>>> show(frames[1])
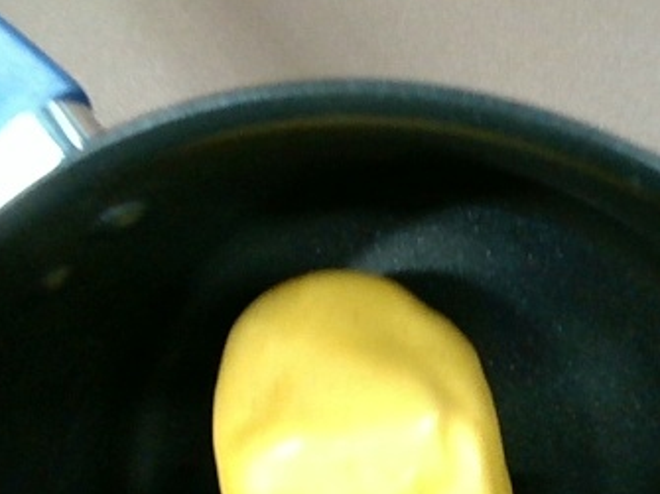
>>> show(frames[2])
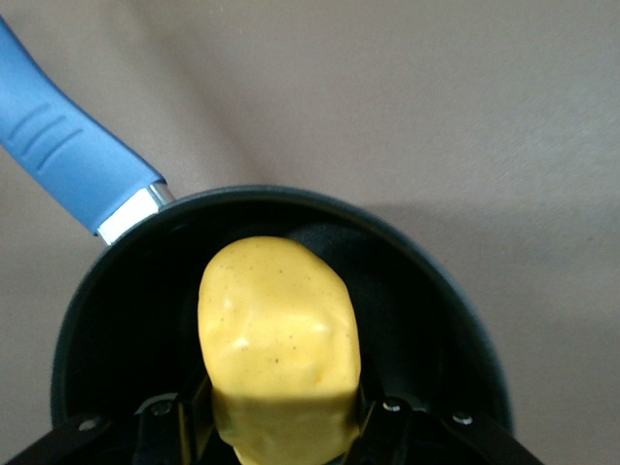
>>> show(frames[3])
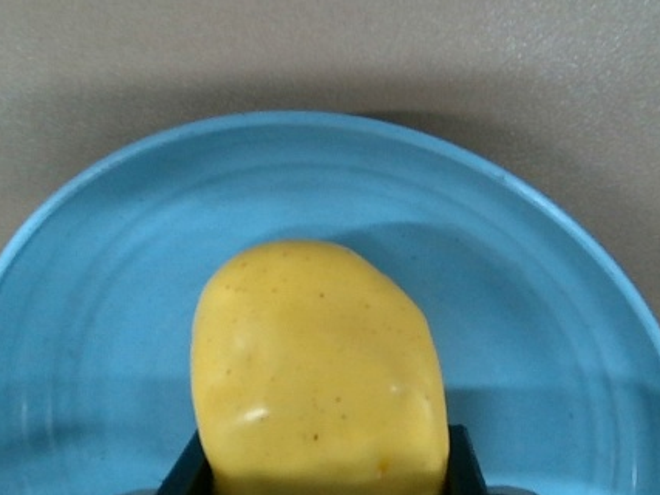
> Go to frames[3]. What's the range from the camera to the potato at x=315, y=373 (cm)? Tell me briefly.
The z-distance from the camera to the potato at x=315, y=373 is 12.8 centimetres.
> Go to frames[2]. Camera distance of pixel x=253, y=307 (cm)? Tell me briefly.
In camera coordinates, pixel x=253, y=307 has a depth of 12.8 centimetres.
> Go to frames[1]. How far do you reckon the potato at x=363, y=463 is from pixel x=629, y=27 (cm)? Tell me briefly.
Straight-line distance, the potato at x=363, y=463 to pixel x=629, y=27: 11.0 centimetres.
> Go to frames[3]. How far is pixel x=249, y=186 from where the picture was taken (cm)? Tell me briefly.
The estimated depth of pixel x=249, y=186 from the camera is 15.8 centimetres.
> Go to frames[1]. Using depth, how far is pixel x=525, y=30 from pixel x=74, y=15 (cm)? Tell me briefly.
A string stretched from pixel x=525, y=30 to pixel x=74, y=15 would measure 11.3 centimetres.
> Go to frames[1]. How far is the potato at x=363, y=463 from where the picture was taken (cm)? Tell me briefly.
The range from the camera to the potato at x=363, y=463 is 13.1 centimetres.
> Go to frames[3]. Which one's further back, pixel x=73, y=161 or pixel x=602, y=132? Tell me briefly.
For pixel x=73, y=161 versus pixel x=602, y=132, the deeper object is pixel x=73, y=161.
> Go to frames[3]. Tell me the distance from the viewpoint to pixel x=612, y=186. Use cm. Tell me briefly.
In camera coordinates, pixel x=612, y=186 has a depth of 14.8 centimetres.
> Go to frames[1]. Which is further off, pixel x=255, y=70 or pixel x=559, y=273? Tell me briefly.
Between pixel x=255, y=70 and pixel x=559, y=273, the greater distance from the camera belongs to pixel x=255, y=70.
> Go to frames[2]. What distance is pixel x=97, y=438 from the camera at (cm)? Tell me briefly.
Relative to the camera, pixel x=97, y=438 sits at a depth of 10.2 centimetres.
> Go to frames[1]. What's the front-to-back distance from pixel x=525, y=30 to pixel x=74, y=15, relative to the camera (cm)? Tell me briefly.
The additional distance from the camera to pixel x=74, y=15, beyond pixel x=525, y=30, is 3.2 centimetres.
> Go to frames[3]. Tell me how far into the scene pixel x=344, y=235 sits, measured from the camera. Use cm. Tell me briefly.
The distance between the lens and pixel x=344, y=235 is 15.9 centimetres.
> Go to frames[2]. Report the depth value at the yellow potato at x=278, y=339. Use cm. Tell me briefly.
The range from the camera to the yellow potato at x=278, y=339 is 12.5 centimetres.
